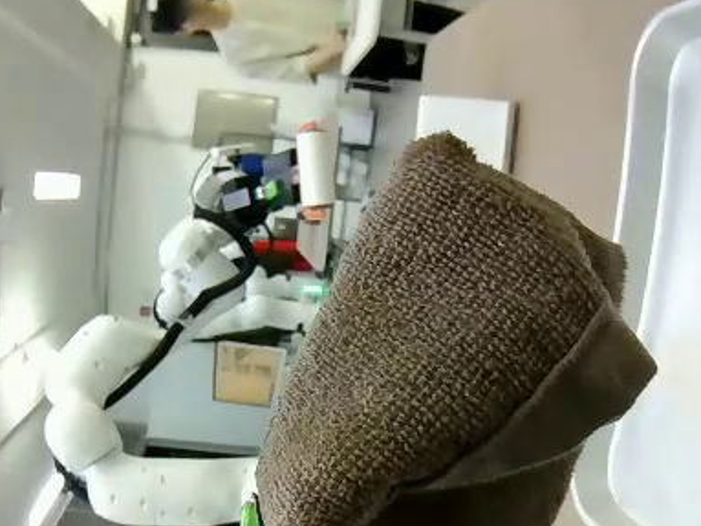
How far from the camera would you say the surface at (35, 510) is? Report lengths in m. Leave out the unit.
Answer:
4.176
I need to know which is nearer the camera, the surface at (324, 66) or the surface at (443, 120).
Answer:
surface at (443, 120)
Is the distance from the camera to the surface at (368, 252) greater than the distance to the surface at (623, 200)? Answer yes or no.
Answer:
No
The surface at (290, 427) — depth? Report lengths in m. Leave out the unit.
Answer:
0.115
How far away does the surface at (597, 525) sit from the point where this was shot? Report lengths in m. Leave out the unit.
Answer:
0.414
